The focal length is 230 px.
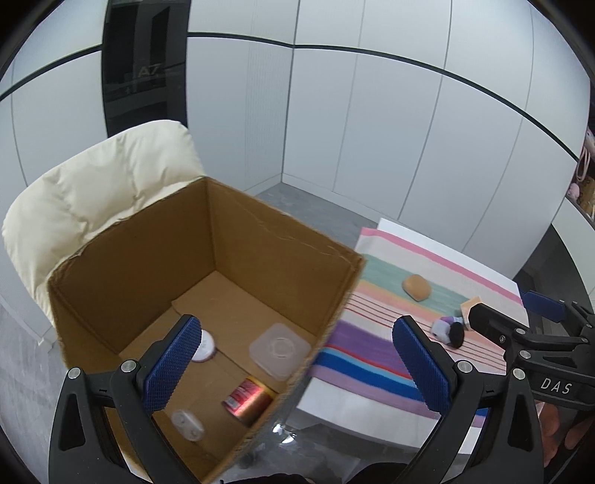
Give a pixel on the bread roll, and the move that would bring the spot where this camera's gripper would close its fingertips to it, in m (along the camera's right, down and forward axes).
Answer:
[415, 287], offset (0.251, 0.041, 0.295)

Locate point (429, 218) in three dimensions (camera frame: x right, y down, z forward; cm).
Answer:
(78.9, -19.4, 117.4)

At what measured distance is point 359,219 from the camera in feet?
4.700

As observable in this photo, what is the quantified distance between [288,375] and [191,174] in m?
0.461

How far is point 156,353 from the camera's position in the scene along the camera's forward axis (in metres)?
0.070

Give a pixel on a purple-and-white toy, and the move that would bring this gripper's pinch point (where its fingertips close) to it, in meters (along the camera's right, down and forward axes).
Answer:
[448,331], offset (0.292, 0.117, 0.214)

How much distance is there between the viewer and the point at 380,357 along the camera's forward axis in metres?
0.326

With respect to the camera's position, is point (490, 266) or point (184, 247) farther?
point (490, 266)

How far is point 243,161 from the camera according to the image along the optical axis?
1.259 m

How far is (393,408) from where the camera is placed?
26.0cm

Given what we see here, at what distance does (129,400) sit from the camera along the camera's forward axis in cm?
4.5

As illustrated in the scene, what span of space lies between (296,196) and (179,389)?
4.645ft

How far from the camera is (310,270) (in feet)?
1.018

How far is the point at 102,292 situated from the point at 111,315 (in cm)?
4.9

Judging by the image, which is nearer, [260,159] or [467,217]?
[467,217]

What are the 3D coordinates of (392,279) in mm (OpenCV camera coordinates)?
(207, 59, 455)

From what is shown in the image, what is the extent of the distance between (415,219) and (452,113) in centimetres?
67.4

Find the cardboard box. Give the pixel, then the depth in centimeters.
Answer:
(200, 298), 40.9 centimeters

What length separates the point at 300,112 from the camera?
1.282 meters

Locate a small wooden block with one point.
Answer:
[470, 303]
